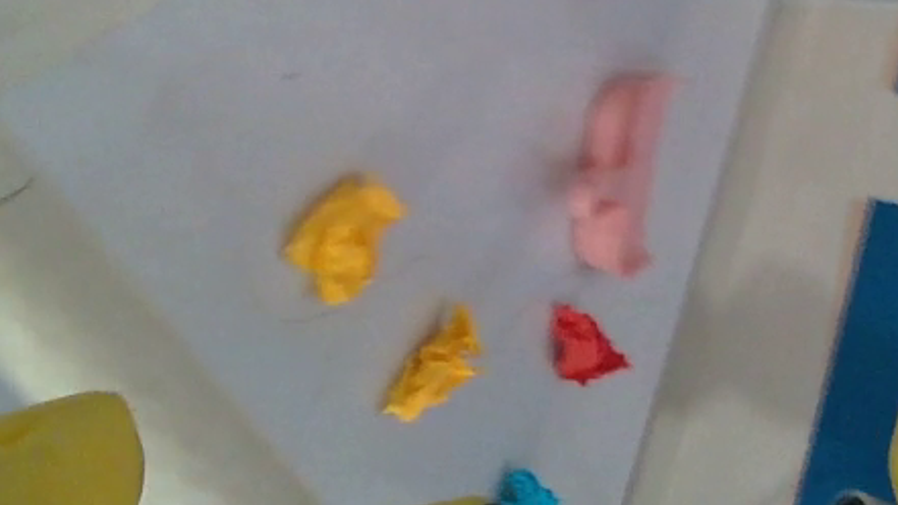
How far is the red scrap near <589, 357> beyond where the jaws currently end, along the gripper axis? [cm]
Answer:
33.2 centimetres from the fingertips.
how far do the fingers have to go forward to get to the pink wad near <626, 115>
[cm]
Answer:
Roughly 39.3 centimetres ahead of the tips.
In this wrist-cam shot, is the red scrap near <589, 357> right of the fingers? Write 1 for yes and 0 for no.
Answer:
1
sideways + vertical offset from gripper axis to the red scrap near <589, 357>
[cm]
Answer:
You'd move 5.2 centimetres to the right and 28.0 centimetres down.
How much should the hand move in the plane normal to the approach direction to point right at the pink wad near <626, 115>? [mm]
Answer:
The sideways and vertical offset from the gripper's axis to the pink wad near <626, 115> is 74 millimetres to the right and 137 millimetres down.
